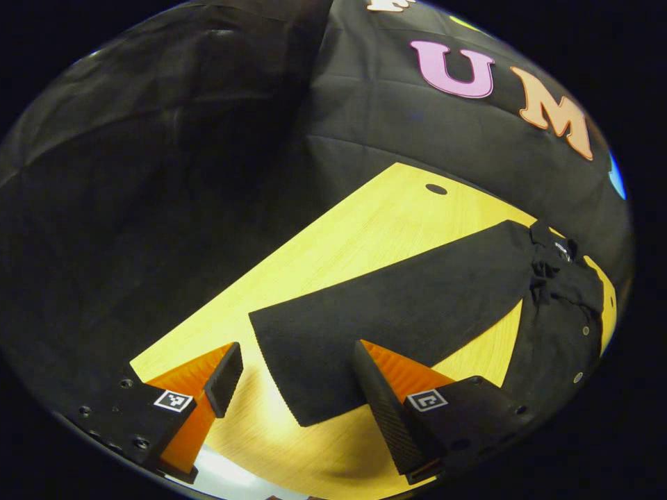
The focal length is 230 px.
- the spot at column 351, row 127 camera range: 69.3 cm
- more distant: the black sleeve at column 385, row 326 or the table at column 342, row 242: the table
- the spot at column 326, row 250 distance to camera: 24.2 cm
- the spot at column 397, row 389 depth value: 7.9 cm
